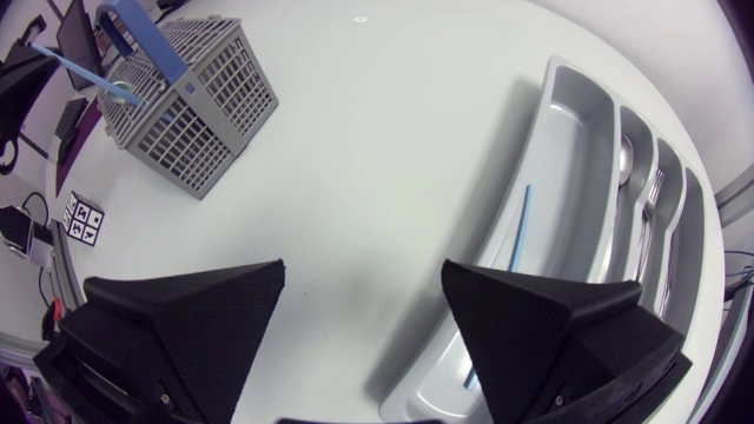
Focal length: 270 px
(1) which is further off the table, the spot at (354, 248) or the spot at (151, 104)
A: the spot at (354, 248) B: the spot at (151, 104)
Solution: B
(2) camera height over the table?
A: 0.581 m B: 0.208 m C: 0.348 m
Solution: B
